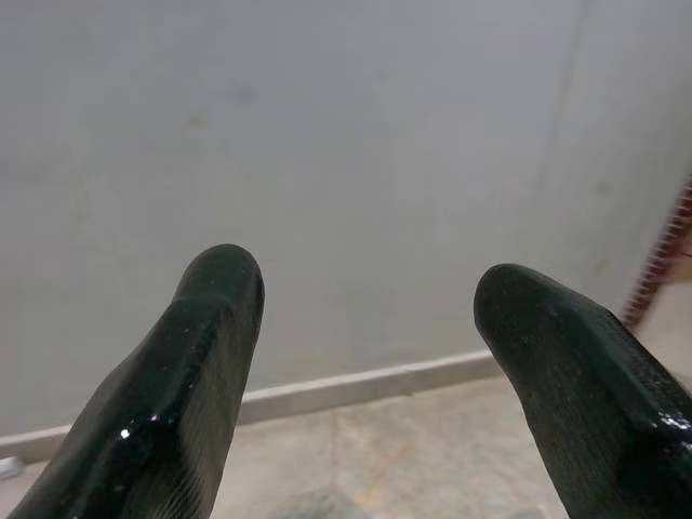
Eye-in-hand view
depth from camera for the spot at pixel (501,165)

Approx. 74 centimeters

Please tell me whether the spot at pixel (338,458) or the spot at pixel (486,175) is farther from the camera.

The spot at pixel (338,458)

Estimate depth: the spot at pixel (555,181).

Approx. 76 centimeters

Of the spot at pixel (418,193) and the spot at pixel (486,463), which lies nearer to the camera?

The spot at pixel (418,193)

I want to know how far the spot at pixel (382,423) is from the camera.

Approx. 94 centimeters

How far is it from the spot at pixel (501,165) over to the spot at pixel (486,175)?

Approx. 3 centimeters

